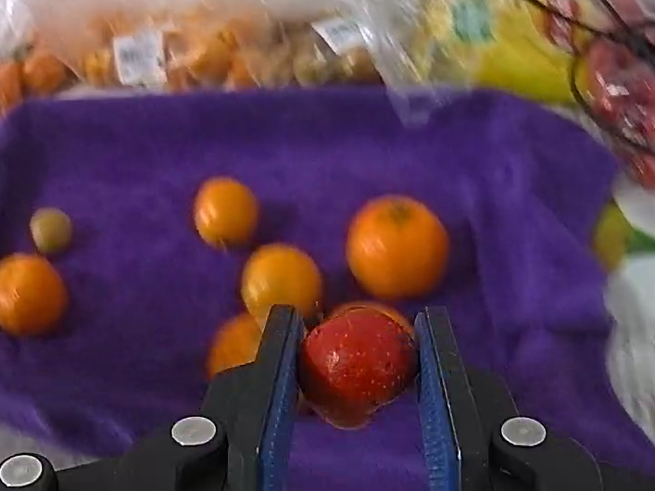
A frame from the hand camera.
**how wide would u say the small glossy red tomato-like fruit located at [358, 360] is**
Close to 2.6 cm.

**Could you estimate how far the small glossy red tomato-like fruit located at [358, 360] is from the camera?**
Close to 10.5 cm.

